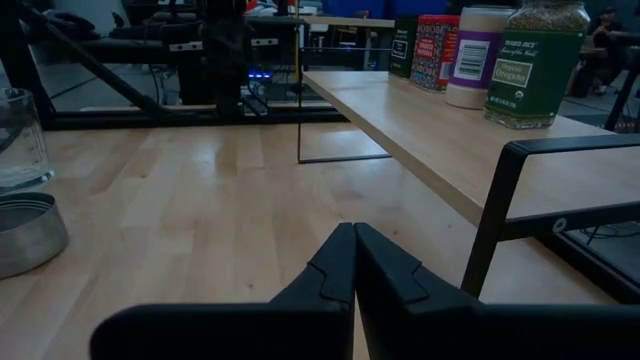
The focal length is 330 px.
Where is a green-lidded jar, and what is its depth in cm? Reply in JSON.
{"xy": [545, 30], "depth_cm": 23.0}
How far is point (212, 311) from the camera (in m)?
0.035
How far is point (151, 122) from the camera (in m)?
0.694
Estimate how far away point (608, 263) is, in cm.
32.3
